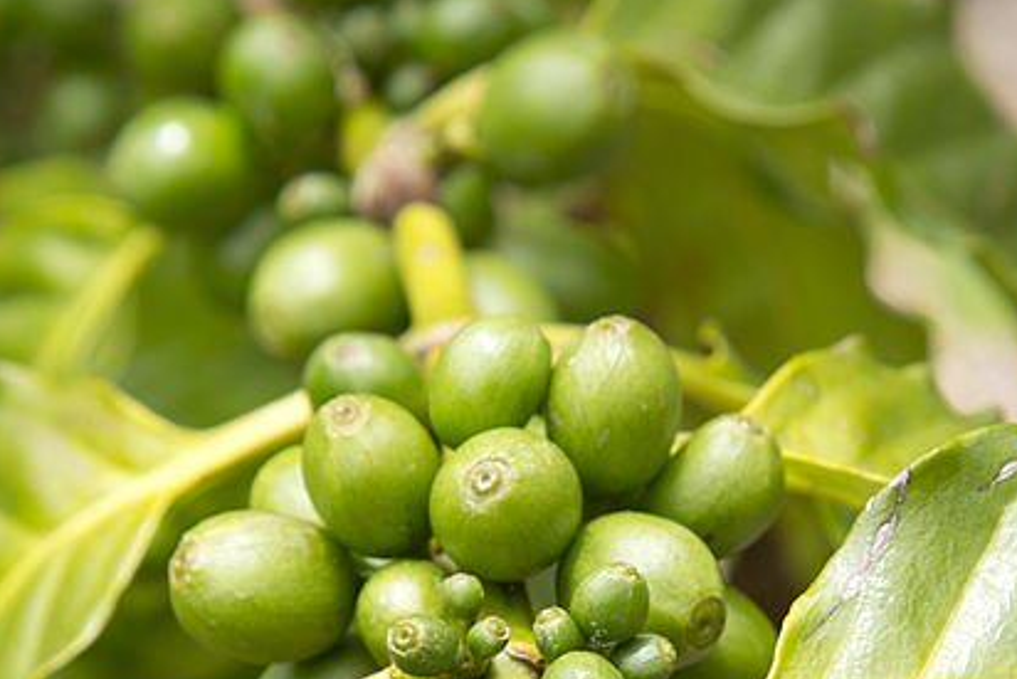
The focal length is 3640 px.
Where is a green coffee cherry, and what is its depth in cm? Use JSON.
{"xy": [260, 588], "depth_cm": 26.8}
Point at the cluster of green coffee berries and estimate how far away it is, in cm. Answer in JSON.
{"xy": [499, 613], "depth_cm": 26.8}
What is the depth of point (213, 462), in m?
0.298
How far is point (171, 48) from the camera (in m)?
0.348
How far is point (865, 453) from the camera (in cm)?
28.4
